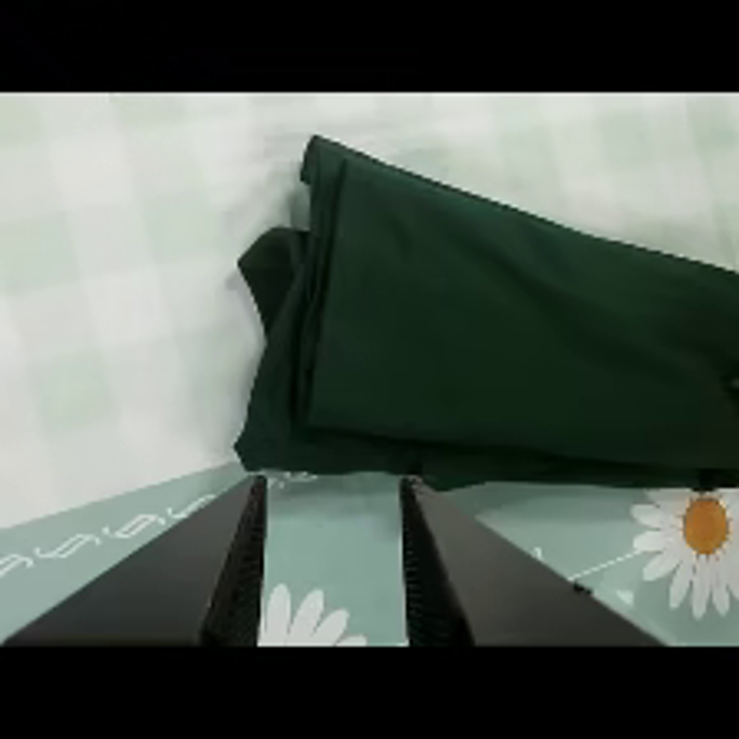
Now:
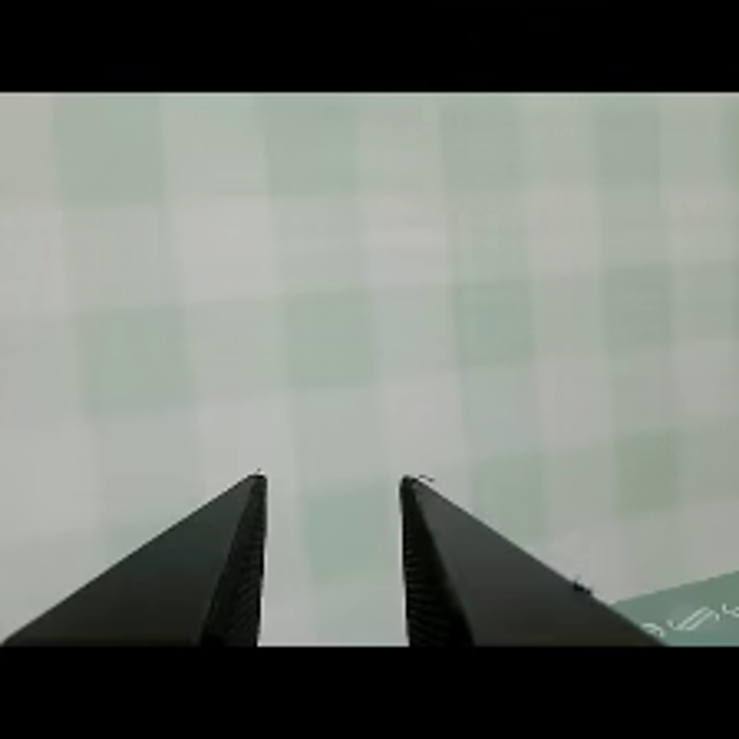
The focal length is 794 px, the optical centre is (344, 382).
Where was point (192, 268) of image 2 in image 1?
[66, 184]
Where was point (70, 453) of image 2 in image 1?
out of view
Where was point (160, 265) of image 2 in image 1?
[41, 184]
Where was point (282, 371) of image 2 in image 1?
[144, 249]
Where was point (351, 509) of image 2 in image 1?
[214, 345]
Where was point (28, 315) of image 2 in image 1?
out of view
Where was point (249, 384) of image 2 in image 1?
[120, 261]
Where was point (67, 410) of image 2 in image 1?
out of view
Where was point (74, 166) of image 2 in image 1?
out of view
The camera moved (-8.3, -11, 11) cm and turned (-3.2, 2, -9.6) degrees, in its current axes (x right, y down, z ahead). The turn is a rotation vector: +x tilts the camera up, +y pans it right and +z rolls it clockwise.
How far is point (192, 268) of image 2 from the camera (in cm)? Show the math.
Same point in image 1: (66, 184)
Lens distortion: small
With the camera's turn undone = (66, 184) rotated by (3.2, -2, 9.6) degrees = (71, 86)
Disparity in y = 86 - 268 = -182 px
Pixels from centre = 86 - 382 = -296 px
Depth = (focal length * move down - pixels from centre * move ahead) / disparity = (794 * (-11) - (-296) * 11) / (-182) = (-8734 - (-3256)) / (-182) = -5478 / (-182) = 30.1 cm
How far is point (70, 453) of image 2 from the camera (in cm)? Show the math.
Same point in image 1: out of view, so can't triangulate
Depth: about 28.5 cm
